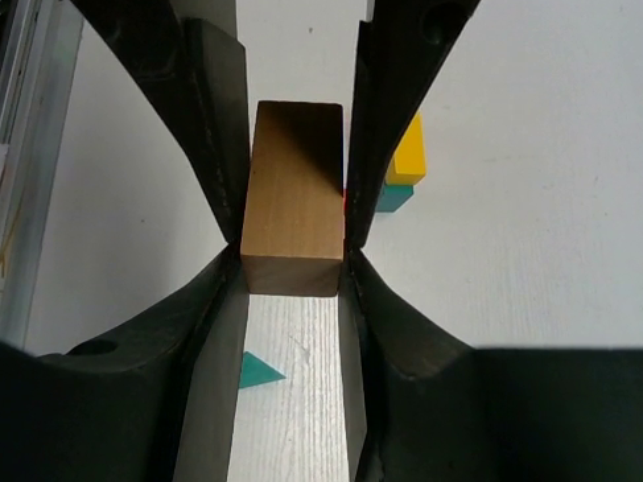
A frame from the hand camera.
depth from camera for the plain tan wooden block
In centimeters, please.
12.5
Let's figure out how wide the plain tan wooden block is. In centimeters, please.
2.4
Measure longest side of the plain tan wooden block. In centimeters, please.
5.3
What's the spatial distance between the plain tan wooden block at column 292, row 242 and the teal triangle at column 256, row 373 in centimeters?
27.7
